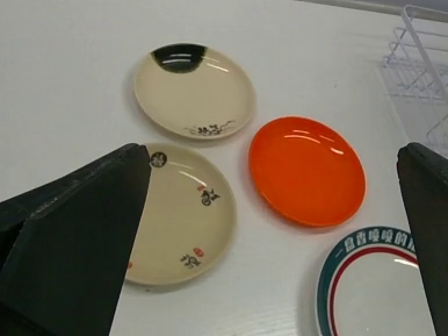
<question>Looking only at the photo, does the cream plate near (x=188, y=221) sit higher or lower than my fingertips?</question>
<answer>Lower.</answer>
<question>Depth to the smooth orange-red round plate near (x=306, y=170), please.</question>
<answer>21.7 inches.</answer>
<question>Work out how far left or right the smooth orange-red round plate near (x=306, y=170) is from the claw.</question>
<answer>1.0 inches to the right.</answer>
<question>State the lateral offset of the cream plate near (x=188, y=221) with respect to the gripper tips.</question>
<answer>3.8 inches to the left.</answer>
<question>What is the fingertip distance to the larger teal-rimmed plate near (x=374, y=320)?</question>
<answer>15.3 inches.</answer>
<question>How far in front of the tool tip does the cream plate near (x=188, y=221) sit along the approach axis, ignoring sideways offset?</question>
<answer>4.4 inches.</answer>
